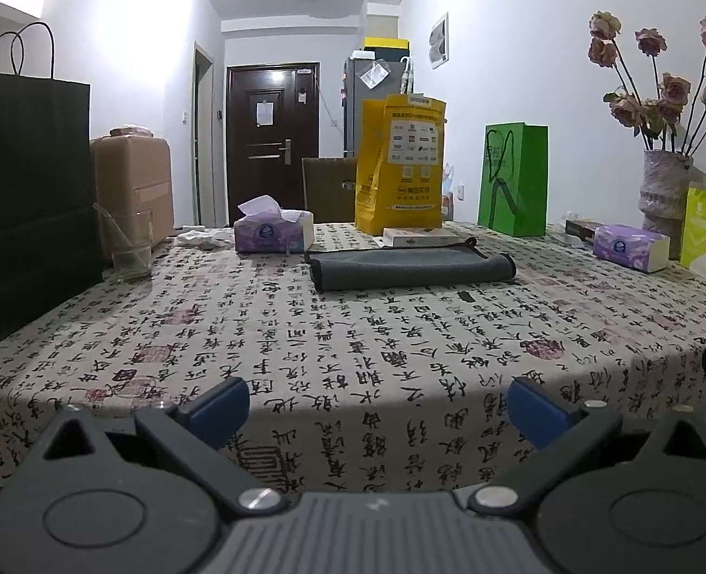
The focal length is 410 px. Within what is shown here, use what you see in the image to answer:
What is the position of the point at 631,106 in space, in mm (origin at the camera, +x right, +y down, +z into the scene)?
(527, -348, 583)

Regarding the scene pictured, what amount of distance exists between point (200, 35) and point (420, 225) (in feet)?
12.375

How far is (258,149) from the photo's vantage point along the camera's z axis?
4.713m

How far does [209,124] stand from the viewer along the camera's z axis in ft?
13.480

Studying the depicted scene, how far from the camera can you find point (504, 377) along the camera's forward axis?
314mm

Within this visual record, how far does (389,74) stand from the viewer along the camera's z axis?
3130 mm

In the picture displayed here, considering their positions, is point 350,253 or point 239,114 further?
point 239,114

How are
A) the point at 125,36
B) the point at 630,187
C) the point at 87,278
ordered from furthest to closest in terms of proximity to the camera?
1. the point at 125,36
2. the point at 630,187
3. the point at 87,278

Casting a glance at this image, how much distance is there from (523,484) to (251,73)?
17.480 feet

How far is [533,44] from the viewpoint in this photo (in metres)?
1.301

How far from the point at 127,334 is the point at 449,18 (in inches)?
103.88

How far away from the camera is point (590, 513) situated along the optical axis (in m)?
0.048

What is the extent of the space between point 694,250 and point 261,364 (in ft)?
2.678

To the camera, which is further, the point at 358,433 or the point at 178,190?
the point at 178,190

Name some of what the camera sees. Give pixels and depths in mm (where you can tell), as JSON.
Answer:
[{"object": "black paper bag", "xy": [12, 200]}, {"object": "yellow bag", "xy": [399, 173], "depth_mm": 829}, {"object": "dark grey towel", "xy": [411, 271], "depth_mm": 539}, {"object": "green bag", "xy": [514, 179], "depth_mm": 865}, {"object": "glass", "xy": [128, 245]}]

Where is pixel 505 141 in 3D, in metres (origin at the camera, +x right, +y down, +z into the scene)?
(0.362, -0.350, 0.878)

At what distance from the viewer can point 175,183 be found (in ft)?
10.103

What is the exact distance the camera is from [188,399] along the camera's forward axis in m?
0.289
